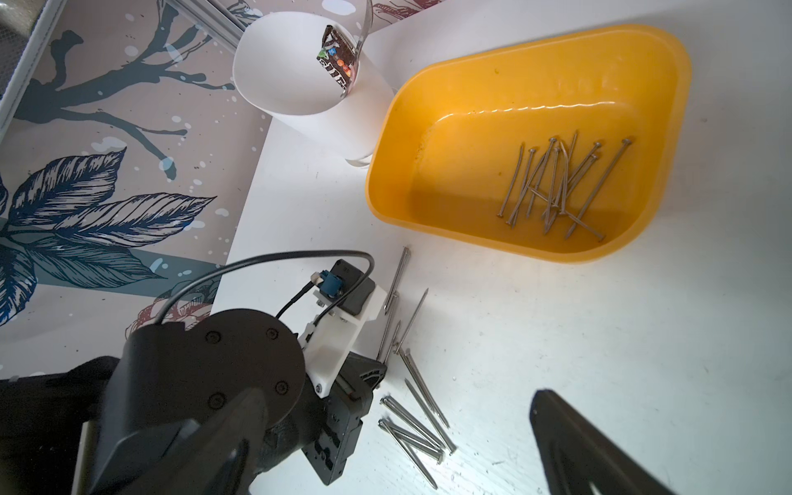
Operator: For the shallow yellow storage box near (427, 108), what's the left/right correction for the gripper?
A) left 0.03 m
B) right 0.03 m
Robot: B
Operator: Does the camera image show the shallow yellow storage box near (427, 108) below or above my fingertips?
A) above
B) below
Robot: A
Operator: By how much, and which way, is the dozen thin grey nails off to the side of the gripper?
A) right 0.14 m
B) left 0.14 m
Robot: A
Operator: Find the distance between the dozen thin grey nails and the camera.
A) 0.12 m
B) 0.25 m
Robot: B
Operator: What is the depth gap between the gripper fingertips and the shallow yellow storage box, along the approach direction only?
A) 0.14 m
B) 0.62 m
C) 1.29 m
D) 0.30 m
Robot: D
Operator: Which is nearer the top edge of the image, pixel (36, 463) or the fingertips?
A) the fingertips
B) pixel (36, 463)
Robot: A
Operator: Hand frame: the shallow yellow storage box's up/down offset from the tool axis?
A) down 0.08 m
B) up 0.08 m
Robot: B
